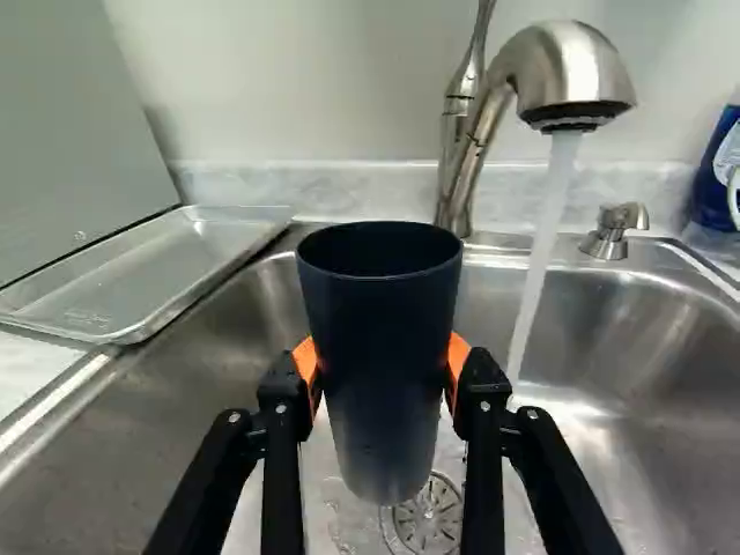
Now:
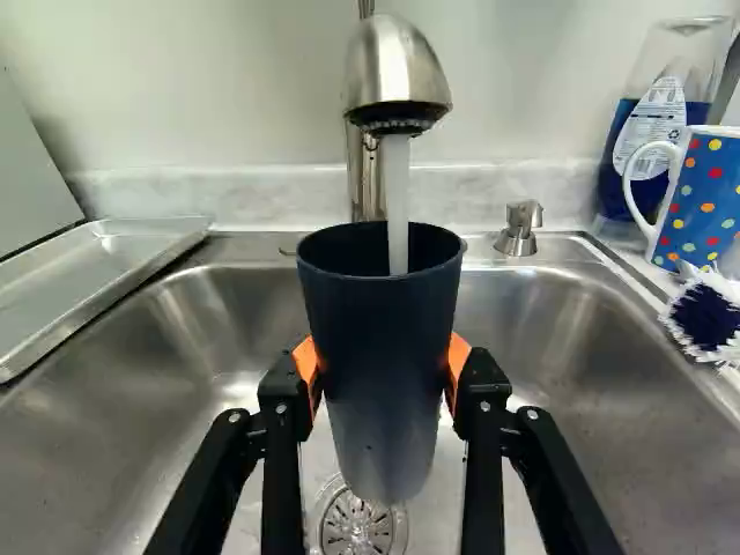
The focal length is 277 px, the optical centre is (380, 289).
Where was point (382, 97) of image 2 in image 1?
[568, 97]
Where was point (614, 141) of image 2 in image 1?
[716, 148]
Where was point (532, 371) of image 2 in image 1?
[612, 380]
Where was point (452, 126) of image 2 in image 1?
hidden
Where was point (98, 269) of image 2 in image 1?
[198, 249]
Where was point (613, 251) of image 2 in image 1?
[709, 260]
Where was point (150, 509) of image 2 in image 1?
hidden
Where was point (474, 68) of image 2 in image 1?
hidden
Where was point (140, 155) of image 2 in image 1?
[233, 147]
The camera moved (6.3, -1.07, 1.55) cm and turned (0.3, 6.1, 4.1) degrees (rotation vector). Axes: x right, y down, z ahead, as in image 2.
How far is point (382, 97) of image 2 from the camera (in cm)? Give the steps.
Same point in image 1: (568, 97)
Lens distortion: small
Without the rotation = (568, 97) rotated by (-0.3, -6.1, -4.1) degrees = (514, 99)
Shift in x = 514 - 382 = 132 px
Pixels from centre = 514 - 380 = 134 px
Depth = (focal length · move right - pixels from centre · move ahead) / shift = (277 · 6.3 - 134 · 1.55) / 132 = (1745.1 - 207.7) / 132 = 1537.4 / 132 = 11.6 cm
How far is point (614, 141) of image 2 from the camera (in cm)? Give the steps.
Same point in image 1: (716, 148)
Lens distortion: too large to triangulate
Depth by eye ≈ 34.2 cm
